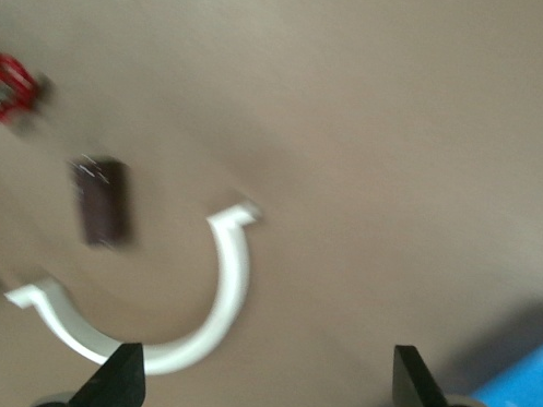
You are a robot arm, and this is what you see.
1. What would the brown electrolytic capacitor near (101, 178) measure tip to tip? Report lengths in cm. Digits only.
6.2
2. What is the distance between the camera and the white curved bracket near (47, 296)? Report lengths in cm. Digits only.
31.8
3. What distance is the brown electrolytic capacitor near (101, 178) from the camera at? Report lengths in cm. Digits only.
29.9
